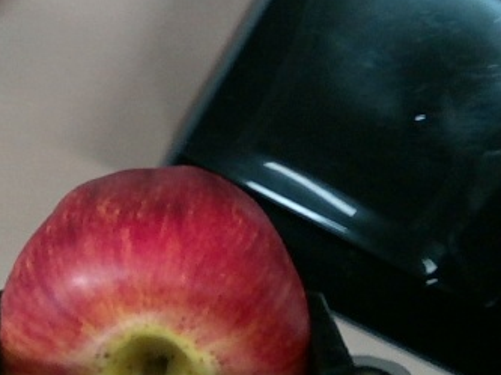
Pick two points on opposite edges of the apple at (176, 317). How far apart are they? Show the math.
Actual size ≈ 6.5 cm
Edges: (0, 317), (307, 317)
Size in the image = 307 - 0 = 307 px
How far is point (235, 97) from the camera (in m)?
0.431
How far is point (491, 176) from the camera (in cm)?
44.1
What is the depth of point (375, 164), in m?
0.444
